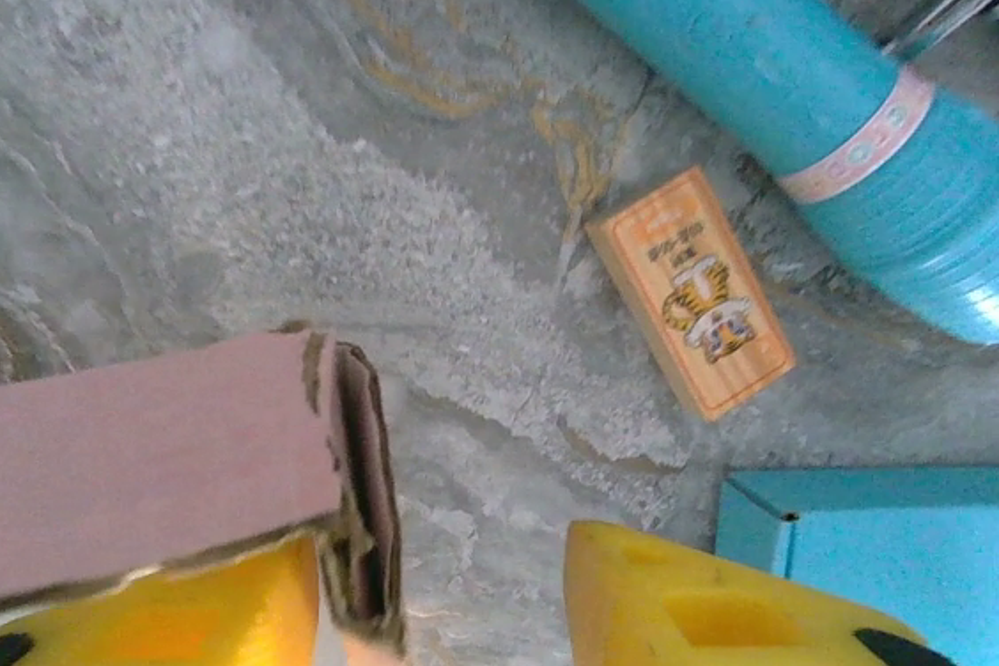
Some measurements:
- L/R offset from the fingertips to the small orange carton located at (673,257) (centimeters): 5.9 right
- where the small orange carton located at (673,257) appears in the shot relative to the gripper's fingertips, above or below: above
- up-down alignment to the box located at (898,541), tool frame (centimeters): 5.5 down
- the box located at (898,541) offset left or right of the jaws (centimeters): 11.5 right
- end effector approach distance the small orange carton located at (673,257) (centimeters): 9.0
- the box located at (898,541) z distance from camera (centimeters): 17.0
